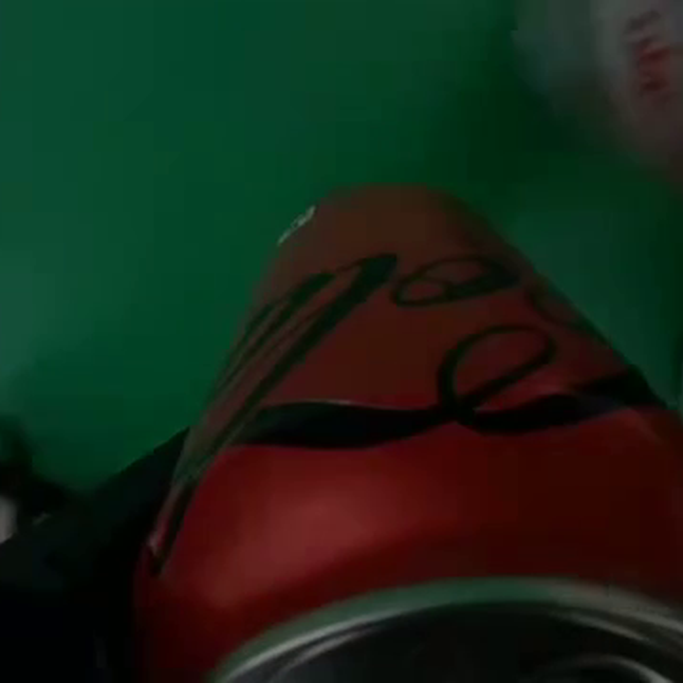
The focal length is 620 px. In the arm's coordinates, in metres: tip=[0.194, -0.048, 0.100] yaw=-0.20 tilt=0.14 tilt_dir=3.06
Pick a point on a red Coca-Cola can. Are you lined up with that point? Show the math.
Red Coca-Cola can: at (429, 437)
Going straight down, the gripper lands at: (414, 280)
Offset right in the picture ≈ 0.005 m
Offset up in the picture ≈ 0.027 m, ignoring height (the point only appears below the landing spot because of the viewpoint)
Picture right, in the arm's axes = (cos(yaw), sin(yaw)) = (cos(-0.20), sin(-0.20)) = (0.980, -0.199)
Picture up, in the arm's axes = (-sin(yaw), cos(yaw)) = (0.199, 0.980)
Move = offset right · picture right + offset up · picture up = 0.005 · (0.980, -0.199) + 0.027 · (0.199, 0.980) = (0.010, 0.025) m
Goal = tip + move = (0.194, -0.048) + (0.010, 0.025) = (0.204, -0.023) m
Distance to move = √(0.010² + 0.025²) = 0.027 m
Lined up (within 0.02 m)? 0.027 ≥ 0.02, so no
